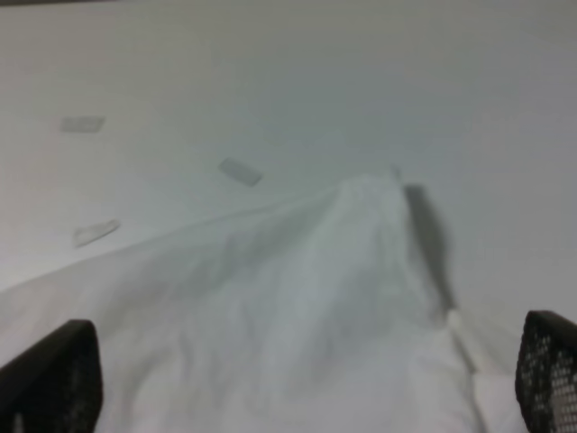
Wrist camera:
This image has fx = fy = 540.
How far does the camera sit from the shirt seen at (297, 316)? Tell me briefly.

In this image, the depth of the shirt seen at (297, 316) is roughly 32.6 centimeters.

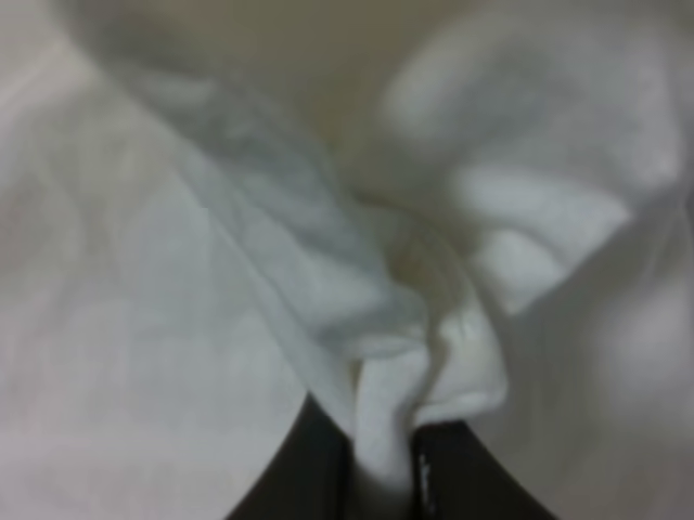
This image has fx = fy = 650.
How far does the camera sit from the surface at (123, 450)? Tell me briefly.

In this image, the depth of the surface at (123, 450) is roughly 10.8 centimeters.

